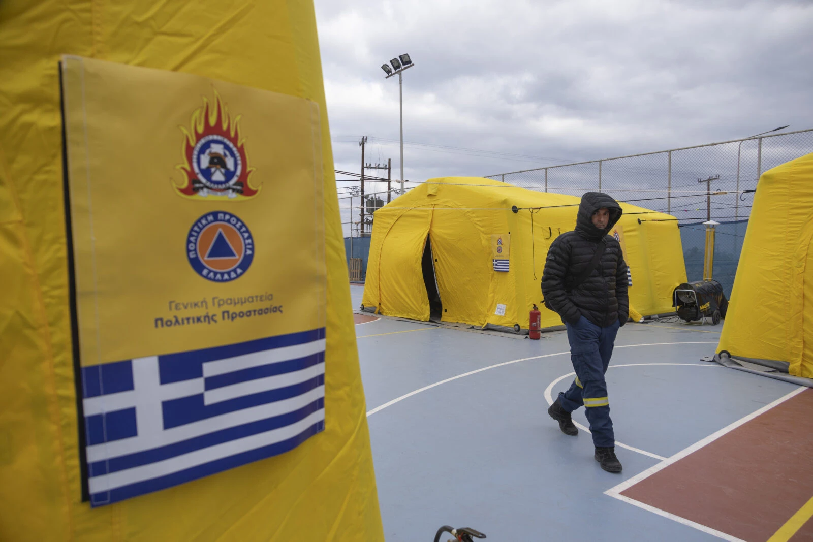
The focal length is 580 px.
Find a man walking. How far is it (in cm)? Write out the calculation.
Pixel: (588, 314)
Edges: (588, 192), (605, 470)
Size in the image = √((605 - 588)² + (470 - 192)²) = 279 px
Real size ≈ 173.6 cm
Depth = focal length · real size / size in the image = 580 · 173.6 / 279 = 360.9 cm
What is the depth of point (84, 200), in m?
1.427
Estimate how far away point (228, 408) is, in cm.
157.9
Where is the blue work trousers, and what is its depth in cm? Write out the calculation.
Pixel: (591, 376)
Edges: (583, 316), (596, 446)
Size in the image = √((596 - 583)² + (446 - 316)²) = 131 px
Real size ≈ 79.5 cm
Depth = focal length · real size / size in the image = 580 · 79.5 / 131 = 352.0 cm
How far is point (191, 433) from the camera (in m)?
1.531
